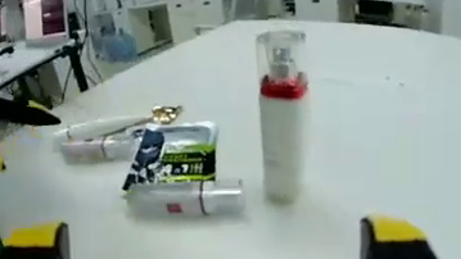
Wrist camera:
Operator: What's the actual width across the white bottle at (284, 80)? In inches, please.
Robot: 1.5
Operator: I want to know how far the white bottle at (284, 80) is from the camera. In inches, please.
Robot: 8.3
